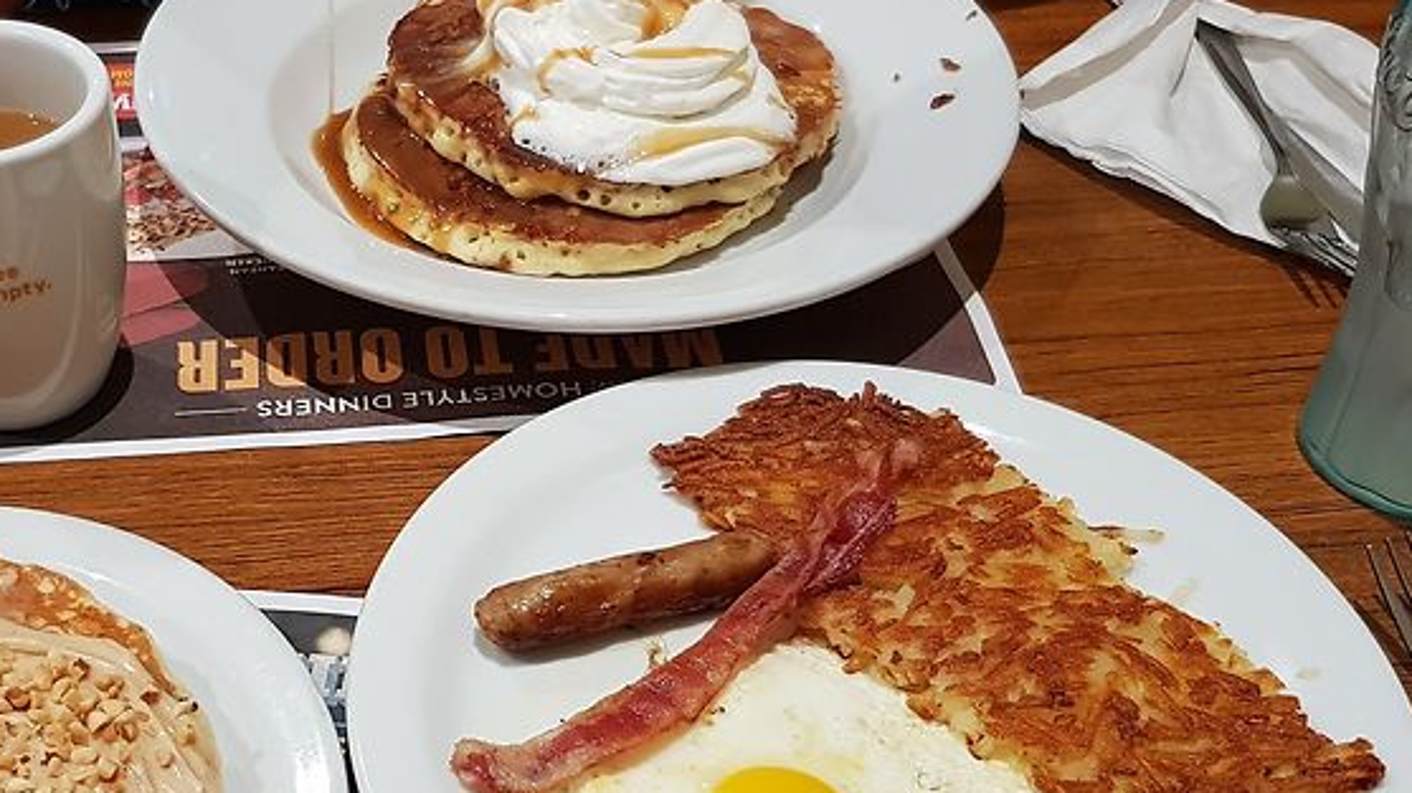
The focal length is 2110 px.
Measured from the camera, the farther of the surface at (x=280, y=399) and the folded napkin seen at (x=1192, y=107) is the folded napkin seen at (x=1192, y=107).
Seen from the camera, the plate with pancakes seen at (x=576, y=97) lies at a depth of 0.65m.
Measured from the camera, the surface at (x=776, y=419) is 0.58m away.
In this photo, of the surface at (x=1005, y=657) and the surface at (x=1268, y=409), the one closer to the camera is the surface at (x=1005, y=657).
